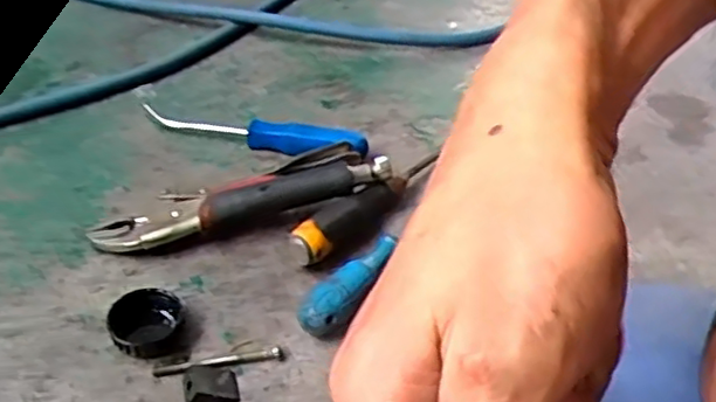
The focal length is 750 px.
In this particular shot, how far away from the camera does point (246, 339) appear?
46.9 centimetres

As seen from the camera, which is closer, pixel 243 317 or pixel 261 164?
pixel 243 317

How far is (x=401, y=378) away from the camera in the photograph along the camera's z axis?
17.4 centimetres

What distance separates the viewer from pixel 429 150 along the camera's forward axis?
0.637 metres

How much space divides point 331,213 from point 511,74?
330 mm

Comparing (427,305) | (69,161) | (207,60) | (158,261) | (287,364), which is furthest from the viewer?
(207,60)

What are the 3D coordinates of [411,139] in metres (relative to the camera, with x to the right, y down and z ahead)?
(0.046, -0.053, 0.650)

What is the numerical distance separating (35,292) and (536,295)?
40.9 cm

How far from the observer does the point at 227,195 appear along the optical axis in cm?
52.7

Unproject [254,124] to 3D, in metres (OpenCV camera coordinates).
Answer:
(-0.086, -0.064, 0.619)

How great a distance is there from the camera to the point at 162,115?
2.112ft

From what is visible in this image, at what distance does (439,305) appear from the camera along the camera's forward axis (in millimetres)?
170

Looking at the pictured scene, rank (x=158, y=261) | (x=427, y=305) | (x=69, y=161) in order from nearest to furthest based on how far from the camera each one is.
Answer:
(x=427, y=305), (x=158, y=261), (x=69, y=161)

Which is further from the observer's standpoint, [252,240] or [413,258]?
[252,240]

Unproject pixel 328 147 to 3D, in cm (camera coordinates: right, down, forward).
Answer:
(-2.4, -4.2, 59.0)

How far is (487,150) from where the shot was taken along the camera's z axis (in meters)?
0.196

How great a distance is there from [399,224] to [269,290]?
11.8cm

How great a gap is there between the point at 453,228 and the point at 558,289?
0.032 m

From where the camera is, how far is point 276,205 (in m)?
0.537

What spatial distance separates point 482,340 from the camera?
0.535 ft

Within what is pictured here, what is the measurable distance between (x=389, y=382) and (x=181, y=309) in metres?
0.329

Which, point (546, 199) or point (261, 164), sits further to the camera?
point (261, 164)

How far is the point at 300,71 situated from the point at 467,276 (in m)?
0.579
